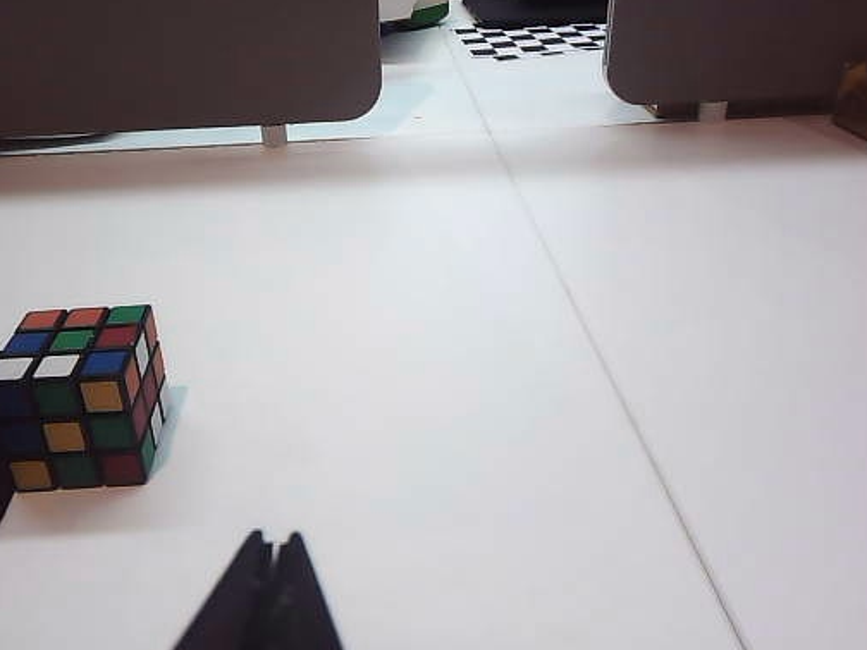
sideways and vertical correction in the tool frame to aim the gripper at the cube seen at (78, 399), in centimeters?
Left: 10.5 cm, down: 13.0 cm.

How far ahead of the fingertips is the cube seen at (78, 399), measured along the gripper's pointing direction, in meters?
0.176 m.

